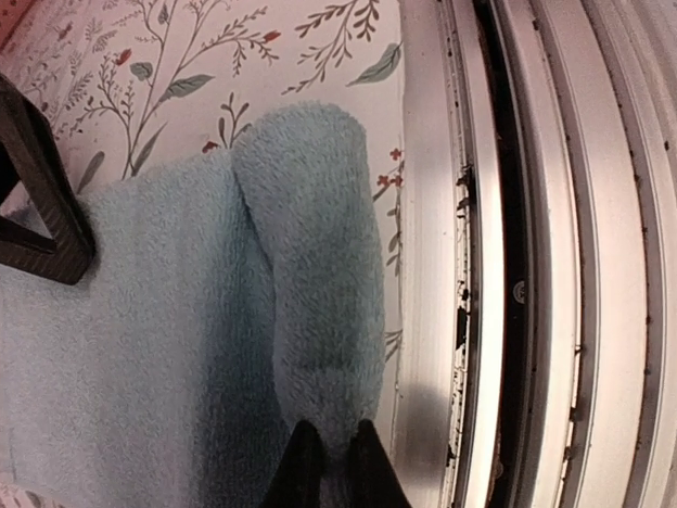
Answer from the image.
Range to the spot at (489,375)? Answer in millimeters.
~117 millimeters.

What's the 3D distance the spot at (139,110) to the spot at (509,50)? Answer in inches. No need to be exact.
~7 inches.

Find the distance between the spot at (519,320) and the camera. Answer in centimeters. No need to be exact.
~12 centimeters.

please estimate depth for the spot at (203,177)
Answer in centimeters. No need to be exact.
~13 centimeters.

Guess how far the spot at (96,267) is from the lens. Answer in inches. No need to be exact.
~5 inches.

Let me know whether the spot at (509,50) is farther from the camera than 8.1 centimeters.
Yes.

